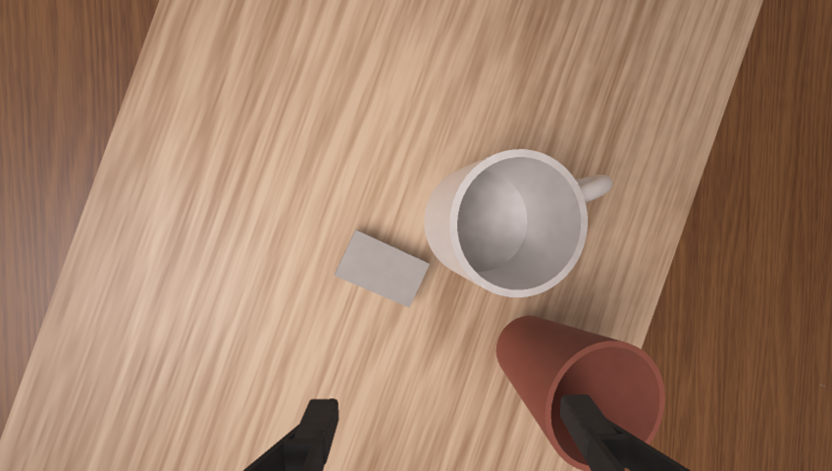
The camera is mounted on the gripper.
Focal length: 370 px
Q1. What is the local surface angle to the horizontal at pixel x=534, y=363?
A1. 83°

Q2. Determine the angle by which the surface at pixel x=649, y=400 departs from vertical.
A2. 7°

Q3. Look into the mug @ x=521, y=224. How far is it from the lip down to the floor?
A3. 2.3 inches

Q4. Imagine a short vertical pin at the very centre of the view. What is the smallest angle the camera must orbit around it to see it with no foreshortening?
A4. 79°

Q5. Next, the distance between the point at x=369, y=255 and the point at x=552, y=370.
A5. 4.6 inches

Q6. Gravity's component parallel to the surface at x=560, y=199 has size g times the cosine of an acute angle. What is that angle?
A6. 0°

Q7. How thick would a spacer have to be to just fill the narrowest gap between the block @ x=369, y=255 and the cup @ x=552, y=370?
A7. 2.7 inches

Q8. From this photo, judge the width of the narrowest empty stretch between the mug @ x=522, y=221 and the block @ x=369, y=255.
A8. 0.3 inches

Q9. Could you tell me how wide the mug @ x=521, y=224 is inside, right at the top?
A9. 2.7 inches

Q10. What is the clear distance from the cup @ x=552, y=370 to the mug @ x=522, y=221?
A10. 1.1 inches

